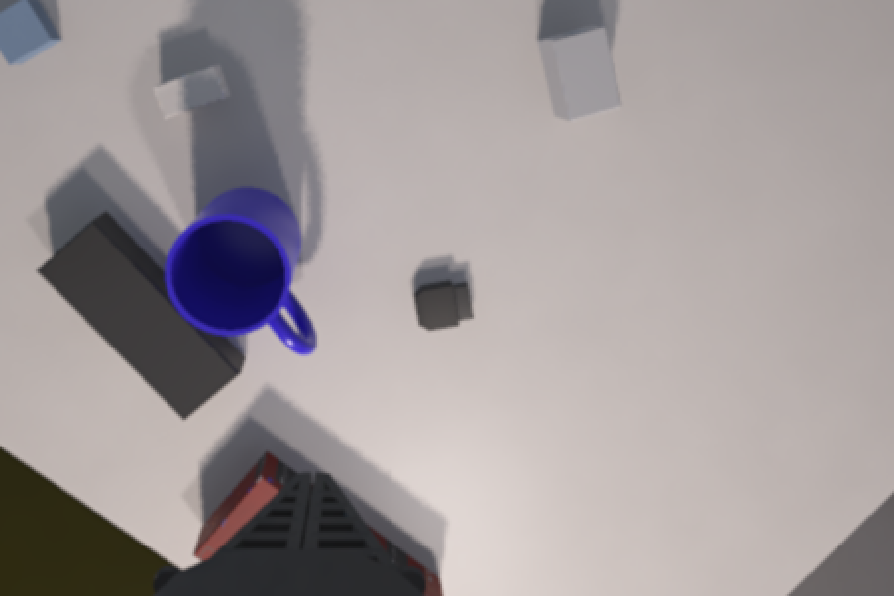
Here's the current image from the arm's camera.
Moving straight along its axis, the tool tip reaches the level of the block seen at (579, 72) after 28.8 cm.
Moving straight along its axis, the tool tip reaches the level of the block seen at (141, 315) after 29.4 cm.
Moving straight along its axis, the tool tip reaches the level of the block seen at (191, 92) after 30.3 cm.
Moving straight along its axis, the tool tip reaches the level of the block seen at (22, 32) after 30.6 cm.
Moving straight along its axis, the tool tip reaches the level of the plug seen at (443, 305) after 31.1 cm.
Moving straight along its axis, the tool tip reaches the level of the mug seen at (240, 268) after 31.8 cm.
